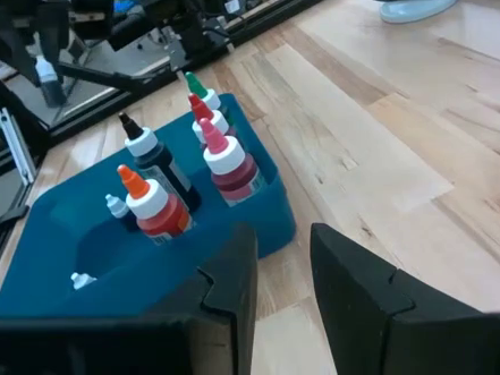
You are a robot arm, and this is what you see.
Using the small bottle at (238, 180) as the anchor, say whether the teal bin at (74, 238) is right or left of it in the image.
left
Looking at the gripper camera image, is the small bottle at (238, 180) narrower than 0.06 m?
yes
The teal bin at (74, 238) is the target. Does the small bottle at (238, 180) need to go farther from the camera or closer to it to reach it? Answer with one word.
farther
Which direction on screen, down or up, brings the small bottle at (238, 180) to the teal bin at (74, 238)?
down
